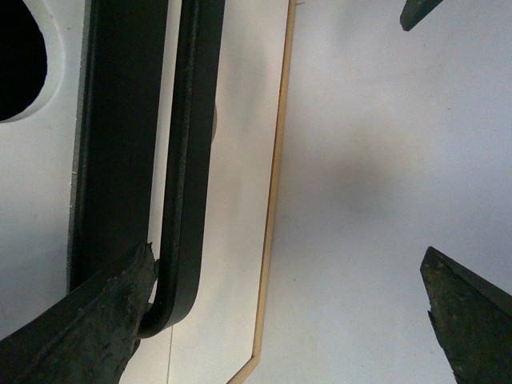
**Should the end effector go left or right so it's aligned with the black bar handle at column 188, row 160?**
left

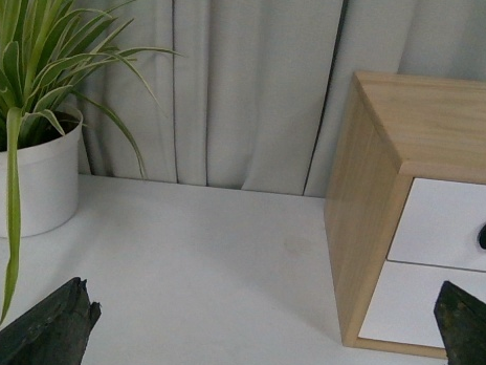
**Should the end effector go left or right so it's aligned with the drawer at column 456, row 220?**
right

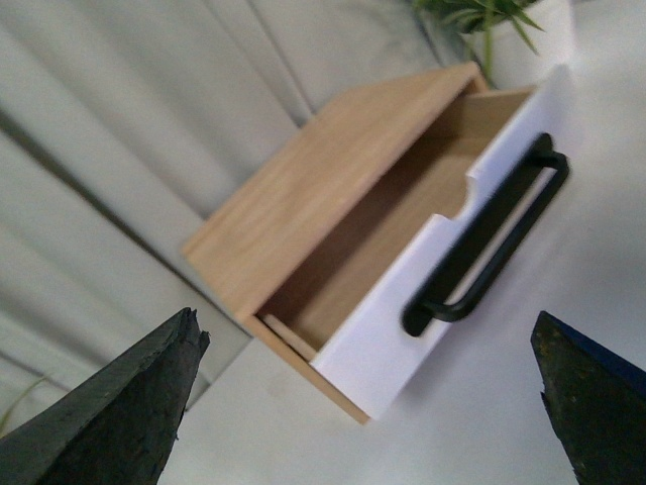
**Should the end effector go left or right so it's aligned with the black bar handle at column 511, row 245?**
right

